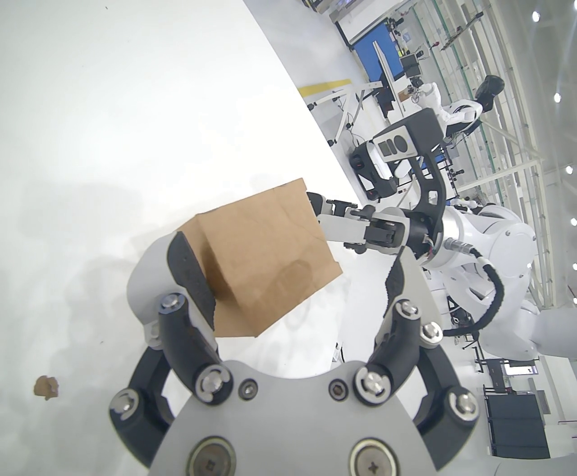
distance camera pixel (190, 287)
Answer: 4 inches
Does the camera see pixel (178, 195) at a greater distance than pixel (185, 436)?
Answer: yes
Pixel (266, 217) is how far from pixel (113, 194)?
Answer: 5 inches
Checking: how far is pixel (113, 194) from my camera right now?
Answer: 6 inches
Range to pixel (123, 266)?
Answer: 6 inches
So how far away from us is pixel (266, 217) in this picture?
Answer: 5 inches
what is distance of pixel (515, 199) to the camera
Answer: 182 inches
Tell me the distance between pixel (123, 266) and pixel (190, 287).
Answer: 4 inches
